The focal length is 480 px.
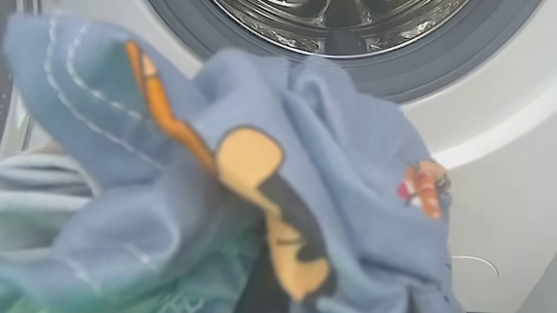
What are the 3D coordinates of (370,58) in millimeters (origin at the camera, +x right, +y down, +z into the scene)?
(81, -86, 415)

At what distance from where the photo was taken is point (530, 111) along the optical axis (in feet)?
1.279

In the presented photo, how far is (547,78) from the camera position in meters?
0.374

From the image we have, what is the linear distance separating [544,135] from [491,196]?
82 mm

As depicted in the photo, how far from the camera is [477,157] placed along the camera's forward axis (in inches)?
16.38

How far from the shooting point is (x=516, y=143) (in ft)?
1.323

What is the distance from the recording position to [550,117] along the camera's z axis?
0.382 metres

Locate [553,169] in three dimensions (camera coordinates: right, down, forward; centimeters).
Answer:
(25.5, 1.4, 42.2)

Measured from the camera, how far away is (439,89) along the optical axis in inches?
15.56

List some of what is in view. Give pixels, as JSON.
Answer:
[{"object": "blue garment", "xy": [225, 181]}]

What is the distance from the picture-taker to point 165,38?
1.238 ft

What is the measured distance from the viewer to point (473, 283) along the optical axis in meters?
0.537
